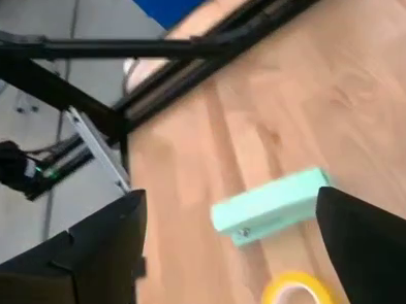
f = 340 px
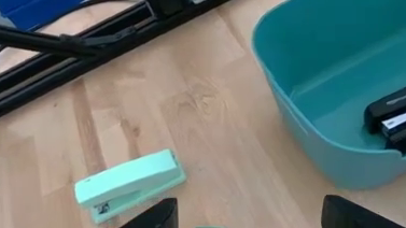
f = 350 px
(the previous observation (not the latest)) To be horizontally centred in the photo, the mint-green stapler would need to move left.
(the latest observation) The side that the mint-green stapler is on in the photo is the left.
